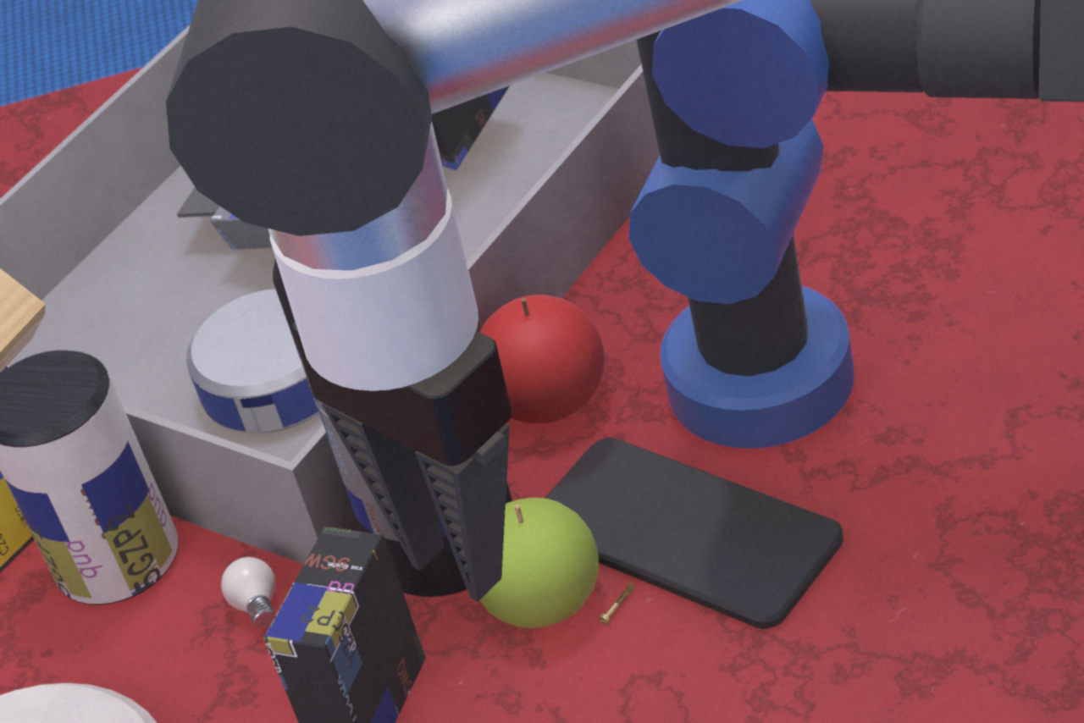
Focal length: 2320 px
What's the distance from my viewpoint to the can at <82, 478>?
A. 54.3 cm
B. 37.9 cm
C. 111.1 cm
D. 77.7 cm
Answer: C
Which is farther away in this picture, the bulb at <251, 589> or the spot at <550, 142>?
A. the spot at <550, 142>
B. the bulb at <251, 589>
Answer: A
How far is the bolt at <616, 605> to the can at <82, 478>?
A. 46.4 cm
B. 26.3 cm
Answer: B
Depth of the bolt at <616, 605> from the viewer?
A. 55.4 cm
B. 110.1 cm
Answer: B
